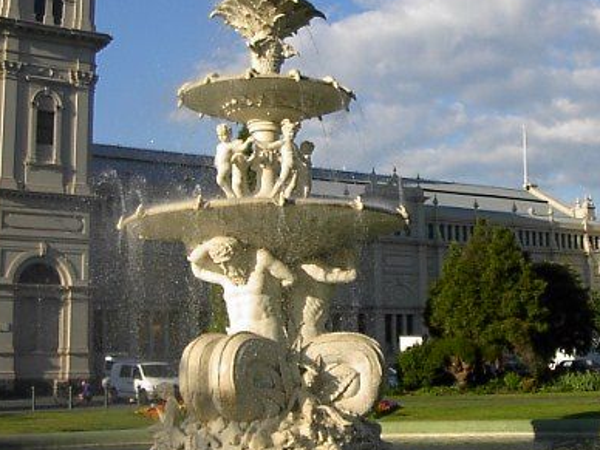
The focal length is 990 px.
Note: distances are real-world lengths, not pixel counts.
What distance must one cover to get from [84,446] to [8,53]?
3020 centimetres

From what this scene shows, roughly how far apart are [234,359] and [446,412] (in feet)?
46.5

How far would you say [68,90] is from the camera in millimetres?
43651

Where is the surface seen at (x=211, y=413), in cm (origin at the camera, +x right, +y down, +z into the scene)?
(-98, 209, 1110)

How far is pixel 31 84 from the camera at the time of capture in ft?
140

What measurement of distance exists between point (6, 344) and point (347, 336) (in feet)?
104

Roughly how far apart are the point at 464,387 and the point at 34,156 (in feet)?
67.0

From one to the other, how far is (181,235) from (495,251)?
34218 mm

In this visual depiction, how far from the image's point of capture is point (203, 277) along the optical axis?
12376 millimetres

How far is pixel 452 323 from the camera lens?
44.8 meters

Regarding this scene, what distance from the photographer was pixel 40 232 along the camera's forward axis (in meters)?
42.2

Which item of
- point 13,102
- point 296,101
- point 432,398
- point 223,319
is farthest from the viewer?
point 13,102

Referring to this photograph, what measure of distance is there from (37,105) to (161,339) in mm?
15351

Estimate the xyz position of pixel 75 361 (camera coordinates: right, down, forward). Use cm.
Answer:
(-937, 567, 4196)

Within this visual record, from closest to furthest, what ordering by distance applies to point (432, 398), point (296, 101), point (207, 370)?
point (207, 370) < point (296, 101) < point (432, 398)

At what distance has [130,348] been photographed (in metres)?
50.6

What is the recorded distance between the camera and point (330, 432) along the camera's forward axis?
35.8 feet

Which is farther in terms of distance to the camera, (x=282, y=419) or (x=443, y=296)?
(x=443, y=296)

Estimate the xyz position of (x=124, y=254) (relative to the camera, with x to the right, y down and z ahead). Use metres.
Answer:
(-7.94, 1.32, 45.33)

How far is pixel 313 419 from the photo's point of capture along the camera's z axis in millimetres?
10900

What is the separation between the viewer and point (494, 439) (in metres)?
15.3

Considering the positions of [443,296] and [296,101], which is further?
[443,296]

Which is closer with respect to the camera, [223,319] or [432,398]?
[223,319]
